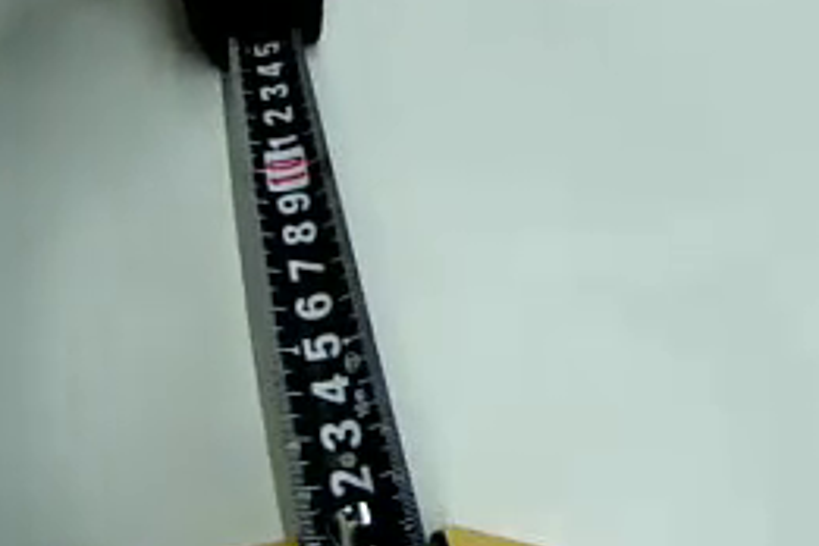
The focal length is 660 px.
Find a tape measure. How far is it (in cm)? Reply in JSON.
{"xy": [362, 541], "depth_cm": 11.3}
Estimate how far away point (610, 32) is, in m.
0.213
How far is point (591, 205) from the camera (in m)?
0.173
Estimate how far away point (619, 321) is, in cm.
15.4
